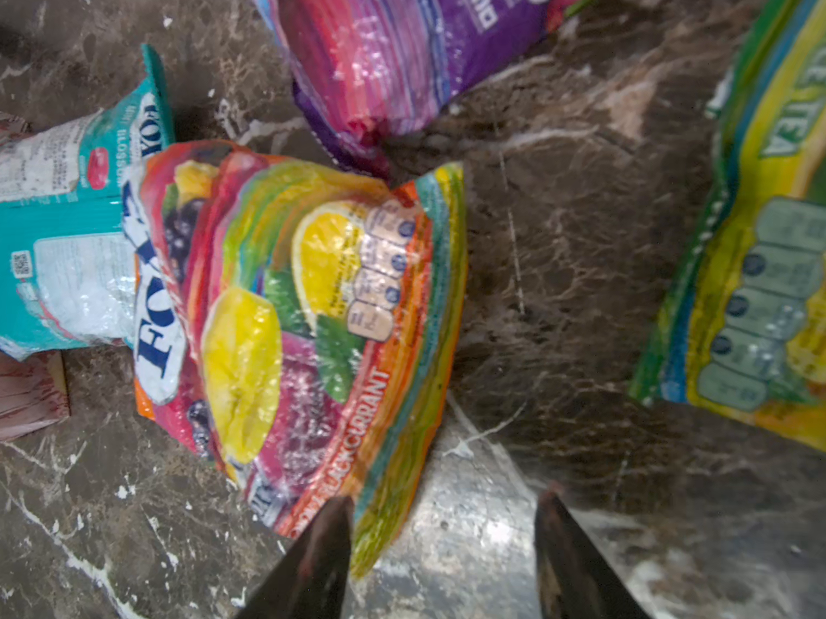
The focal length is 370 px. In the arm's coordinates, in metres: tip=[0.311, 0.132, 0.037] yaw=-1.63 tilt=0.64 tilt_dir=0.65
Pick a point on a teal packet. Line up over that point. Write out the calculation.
Teal packet: at (52, 251)
Where the gripper would land: (481, 471)
Error right in the image: about -0.201 m
Error up in the image: about 0.076 m
Image right, in the arm's axes = (cos(yaw), sin(yaw)) = (cos(-1.63), sin(-1.63)) = (-0.059, -0.998)
Image up, in the arm's axes = (-sin(yaw), cos(yaw)) = (0.998, -0.059)
Move = error right * image right + error up * image up = -0.201 * (-0.059, -0.998) + 0.076 * (0.998, -0.059) = (0.088, 0.196) m
Goal = tip + move = (0.311, 0.132) + (0.088, 0.196) = (0.399, 0.328) m
Distance to move = sqrt(0.088^2 + 0.196^2) = 0.215 m
Lined up already (within 0.02 m)? 0.215 >= 0.02, so no
